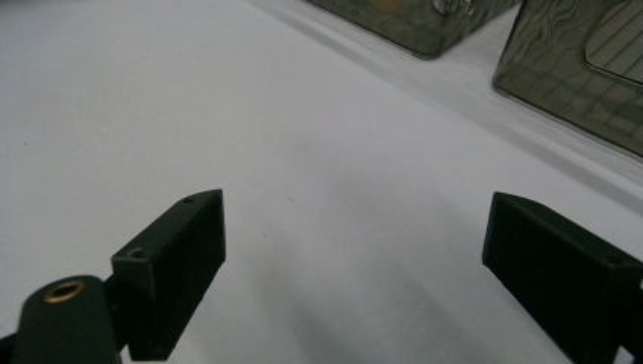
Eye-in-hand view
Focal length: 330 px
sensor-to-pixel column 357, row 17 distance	229 mm
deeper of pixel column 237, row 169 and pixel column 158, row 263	pixel column 237, row 169
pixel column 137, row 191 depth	160 mm
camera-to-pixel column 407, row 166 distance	158 mm
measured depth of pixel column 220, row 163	167 mm
